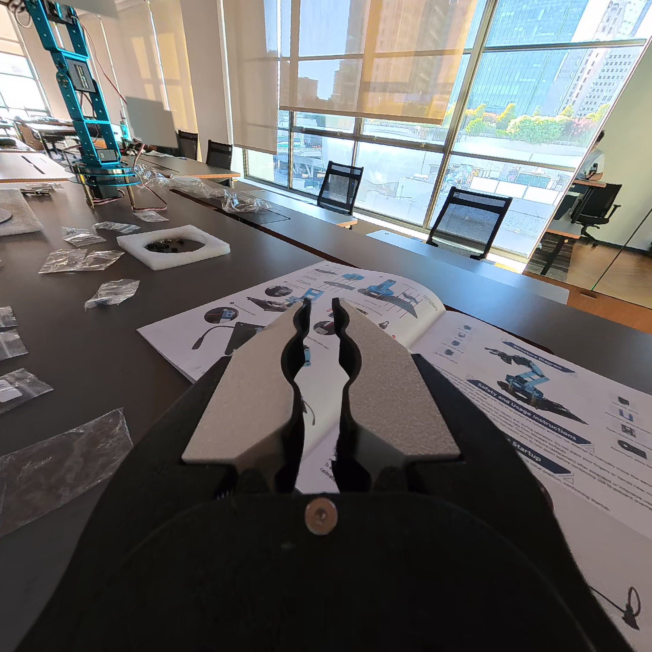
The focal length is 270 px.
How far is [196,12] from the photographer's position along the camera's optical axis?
159.43 inches

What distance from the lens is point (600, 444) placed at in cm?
20.9

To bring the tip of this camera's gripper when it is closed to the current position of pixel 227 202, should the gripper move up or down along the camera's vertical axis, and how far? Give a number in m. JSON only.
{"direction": "up", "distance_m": 0.279}

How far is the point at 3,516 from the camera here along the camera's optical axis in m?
0.136

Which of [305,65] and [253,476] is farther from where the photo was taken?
[305,65]

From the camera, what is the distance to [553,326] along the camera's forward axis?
1.153ft

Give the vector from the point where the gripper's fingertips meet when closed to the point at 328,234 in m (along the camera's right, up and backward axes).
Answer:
(0.008, 0.179, -0.418)

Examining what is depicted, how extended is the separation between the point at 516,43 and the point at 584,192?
1.415 metres

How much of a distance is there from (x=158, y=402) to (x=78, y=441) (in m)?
0.046

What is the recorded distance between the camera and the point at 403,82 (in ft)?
9.564

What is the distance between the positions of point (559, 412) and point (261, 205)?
678mm

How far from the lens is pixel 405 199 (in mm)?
3457

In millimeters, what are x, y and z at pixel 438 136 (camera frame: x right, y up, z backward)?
(1218, 2056, -2961)

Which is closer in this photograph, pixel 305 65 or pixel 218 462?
pixel 218 462

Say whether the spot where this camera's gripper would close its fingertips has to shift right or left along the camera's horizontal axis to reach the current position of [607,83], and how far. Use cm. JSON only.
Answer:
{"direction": "right", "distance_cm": 218.2}

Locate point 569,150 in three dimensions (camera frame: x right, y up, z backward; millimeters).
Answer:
(2130, 1535, -2394)

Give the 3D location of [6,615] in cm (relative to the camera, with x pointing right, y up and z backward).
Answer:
(-12.9, -11.7, -11.0)

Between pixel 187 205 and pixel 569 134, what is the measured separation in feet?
10.708

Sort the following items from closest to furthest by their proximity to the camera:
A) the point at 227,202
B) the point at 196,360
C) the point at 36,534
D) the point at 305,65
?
the point at 36,534, the point at 196,360, the point at 227,202, the point at 305,65

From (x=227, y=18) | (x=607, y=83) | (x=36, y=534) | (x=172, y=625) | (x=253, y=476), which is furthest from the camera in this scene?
(x=227, y=18)

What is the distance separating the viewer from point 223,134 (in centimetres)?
469.6

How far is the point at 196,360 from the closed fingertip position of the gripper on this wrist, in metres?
0.137

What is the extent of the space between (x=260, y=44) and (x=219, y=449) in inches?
212.50

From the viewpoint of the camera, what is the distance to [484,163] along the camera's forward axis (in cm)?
281.1

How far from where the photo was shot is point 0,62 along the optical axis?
4.254 m

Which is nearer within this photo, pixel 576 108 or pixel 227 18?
pixel 576 108

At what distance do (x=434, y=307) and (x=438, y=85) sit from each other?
3.512 m
